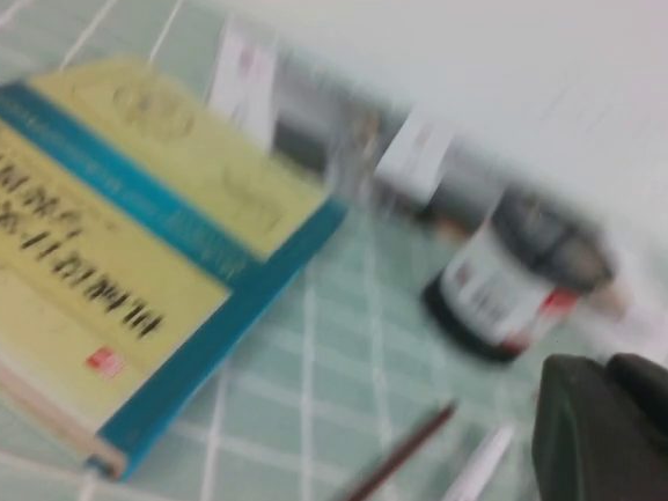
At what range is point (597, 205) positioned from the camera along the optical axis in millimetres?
820

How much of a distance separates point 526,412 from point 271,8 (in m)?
0.461

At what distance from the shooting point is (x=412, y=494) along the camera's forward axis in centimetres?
37.1

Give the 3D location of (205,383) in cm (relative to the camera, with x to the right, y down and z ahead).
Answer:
(-6.5, 6.7, 35.4)

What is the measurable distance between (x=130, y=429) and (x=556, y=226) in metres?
0.322

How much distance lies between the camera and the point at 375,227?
572 mm

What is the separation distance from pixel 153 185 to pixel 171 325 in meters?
0.110

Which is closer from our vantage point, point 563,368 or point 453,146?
point 563,368

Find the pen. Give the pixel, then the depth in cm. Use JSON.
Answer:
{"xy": [389, 463], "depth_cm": 37.9}

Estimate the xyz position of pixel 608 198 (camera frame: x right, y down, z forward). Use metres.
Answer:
(0.315, -0.060, 0.815)

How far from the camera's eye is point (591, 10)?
690 millimetres

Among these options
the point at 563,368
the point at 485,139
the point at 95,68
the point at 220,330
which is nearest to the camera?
the point at 563,368

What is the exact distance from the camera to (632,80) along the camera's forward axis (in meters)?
0.729

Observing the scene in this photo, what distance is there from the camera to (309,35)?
0.722 meters

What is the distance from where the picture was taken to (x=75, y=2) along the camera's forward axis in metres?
0.583

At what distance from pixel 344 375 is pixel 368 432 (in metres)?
0.039

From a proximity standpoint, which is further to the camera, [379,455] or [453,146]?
[453,146]

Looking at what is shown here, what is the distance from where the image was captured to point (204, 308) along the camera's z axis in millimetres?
360
